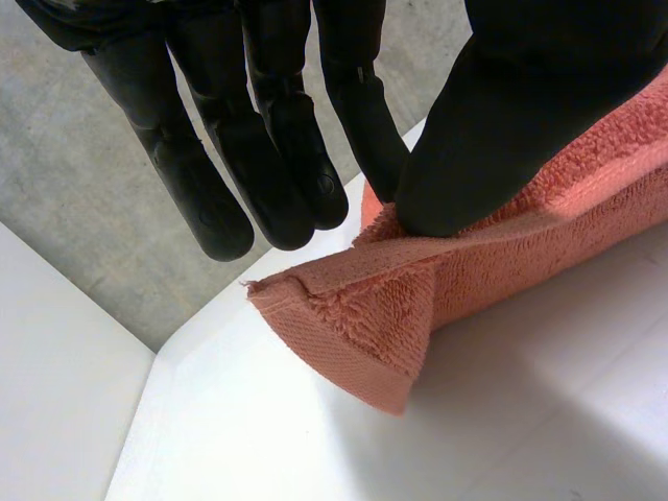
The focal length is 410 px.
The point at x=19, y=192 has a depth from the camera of 57 centimeters.
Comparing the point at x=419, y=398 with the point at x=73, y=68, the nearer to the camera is the point at x=419, y=398.
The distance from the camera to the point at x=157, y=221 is 62 centimeters.
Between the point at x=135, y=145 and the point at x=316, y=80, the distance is 28 centimeters.
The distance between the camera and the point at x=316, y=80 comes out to 63 centimeters.
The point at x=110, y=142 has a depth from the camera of 58 centimeters.
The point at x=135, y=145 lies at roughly 59 centimeters from the camera.
